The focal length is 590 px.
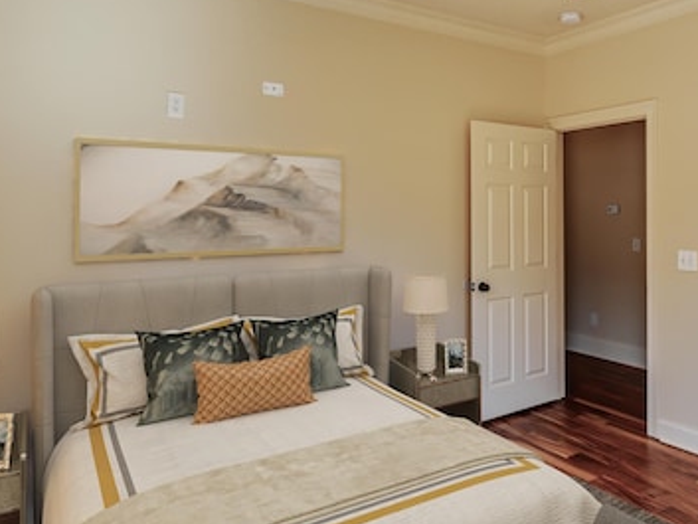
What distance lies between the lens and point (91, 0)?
2.89m

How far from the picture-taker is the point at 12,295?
113 inches

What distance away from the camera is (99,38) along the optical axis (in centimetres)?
292

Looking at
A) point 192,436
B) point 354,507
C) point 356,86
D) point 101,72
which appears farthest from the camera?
point 356,86

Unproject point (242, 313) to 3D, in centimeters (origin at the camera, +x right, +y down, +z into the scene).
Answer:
(-53, 25, 321)

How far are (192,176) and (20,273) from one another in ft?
2.81

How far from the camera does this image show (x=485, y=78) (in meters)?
4.00

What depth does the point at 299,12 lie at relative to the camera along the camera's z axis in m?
3.36

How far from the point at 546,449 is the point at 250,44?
2.93m

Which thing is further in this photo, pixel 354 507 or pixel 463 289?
pixel 463 289

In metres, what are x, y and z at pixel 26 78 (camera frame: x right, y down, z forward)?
(-1.43, -0.84, 2.81)

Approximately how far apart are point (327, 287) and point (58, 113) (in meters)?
1.56

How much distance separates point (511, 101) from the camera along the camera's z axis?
13.5 ft

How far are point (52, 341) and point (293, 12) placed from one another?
2071mm

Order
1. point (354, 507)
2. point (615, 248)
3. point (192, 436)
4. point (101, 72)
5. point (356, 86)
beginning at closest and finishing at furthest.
point (354, 507)
point (192, 436)
point (101, 72)
point (356, 86)
point (615, 248)

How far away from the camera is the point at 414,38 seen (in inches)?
146

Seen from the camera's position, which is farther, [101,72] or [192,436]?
[101,72]

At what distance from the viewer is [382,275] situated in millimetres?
3439

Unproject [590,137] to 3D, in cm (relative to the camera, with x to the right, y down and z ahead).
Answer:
(244, -126, 559)

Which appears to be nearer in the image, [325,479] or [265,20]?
[325,479]

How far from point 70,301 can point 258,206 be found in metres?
0.99

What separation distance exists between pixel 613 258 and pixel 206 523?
15.9 feet

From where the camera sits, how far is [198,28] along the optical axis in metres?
3.12
